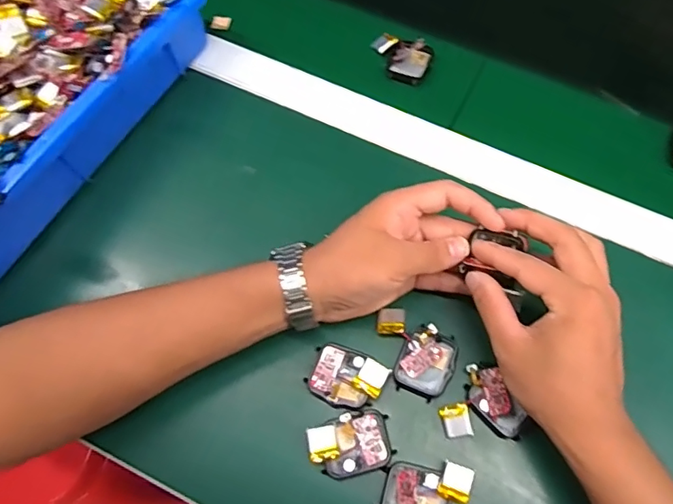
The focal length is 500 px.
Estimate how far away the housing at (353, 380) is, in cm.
34.6
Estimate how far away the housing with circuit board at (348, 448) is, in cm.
32.8
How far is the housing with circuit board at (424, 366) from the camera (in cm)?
35.2
